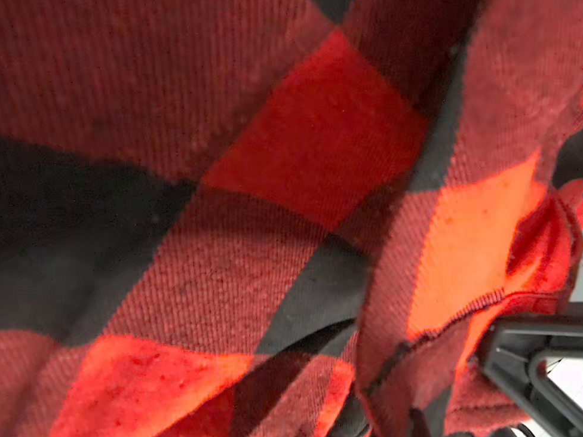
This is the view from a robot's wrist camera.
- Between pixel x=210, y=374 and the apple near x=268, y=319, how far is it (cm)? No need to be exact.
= Not found.
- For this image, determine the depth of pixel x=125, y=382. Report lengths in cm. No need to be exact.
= 10
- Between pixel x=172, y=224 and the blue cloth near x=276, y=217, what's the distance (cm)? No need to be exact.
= Not in this picture.
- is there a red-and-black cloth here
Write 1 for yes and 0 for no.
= 1
